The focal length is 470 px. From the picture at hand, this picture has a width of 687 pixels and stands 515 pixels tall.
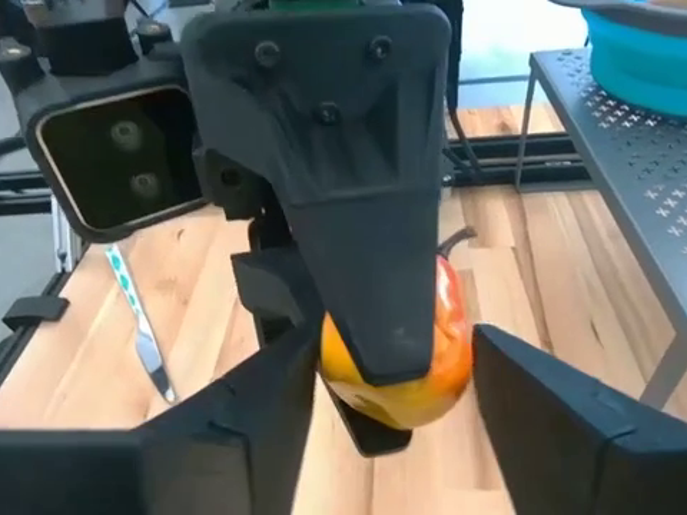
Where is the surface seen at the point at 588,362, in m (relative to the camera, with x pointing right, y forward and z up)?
(0.195, 0.358, -0.083)

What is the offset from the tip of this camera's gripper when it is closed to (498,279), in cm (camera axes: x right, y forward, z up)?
(13.1, 32.0, -0.2)

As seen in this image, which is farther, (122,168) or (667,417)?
(122,168)

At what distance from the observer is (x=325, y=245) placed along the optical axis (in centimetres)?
8.3

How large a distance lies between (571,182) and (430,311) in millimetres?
507

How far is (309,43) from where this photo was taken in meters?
0.10

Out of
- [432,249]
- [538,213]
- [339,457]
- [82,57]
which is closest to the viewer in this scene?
[432,249]

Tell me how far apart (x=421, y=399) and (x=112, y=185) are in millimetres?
108

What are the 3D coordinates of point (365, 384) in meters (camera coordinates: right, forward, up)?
(0.004, 0.084, -0.023)

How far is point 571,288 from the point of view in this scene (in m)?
0.41

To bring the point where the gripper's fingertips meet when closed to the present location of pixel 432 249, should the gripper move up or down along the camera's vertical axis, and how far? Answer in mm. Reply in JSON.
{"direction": "up", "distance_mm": 20}

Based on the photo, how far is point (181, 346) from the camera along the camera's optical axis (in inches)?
16.64

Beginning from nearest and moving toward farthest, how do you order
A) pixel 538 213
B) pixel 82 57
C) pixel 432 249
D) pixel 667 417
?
pixel 667 417 < pixel 432 249 < pixel 82 57 < pixel 538 213

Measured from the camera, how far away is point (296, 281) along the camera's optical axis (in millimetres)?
130

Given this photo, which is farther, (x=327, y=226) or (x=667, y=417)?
(x=327, y=226)

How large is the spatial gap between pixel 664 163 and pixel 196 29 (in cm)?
29.3

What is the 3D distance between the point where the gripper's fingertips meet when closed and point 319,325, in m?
0.02

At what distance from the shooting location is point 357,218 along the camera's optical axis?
8.6 cm

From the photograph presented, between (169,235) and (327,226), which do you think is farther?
(169,235)

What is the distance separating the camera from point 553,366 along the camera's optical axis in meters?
0.08

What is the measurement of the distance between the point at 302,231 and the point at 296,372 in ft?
0.09

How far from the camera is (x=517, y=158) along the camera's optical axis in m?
0.50

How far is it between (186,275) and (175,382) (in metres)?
0.13

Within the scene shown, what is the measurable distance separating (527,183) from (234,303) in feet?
1.14

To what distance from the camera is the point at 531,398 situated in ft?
0.24

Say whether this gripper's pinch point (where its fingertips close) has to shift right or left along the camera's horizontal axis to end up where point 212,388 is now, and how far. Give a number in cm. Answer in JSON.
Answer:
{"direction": "left", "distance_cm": 3.4}

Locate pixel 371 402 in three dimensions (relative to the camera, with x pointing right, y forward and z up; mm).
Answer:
(6, 90, -28)
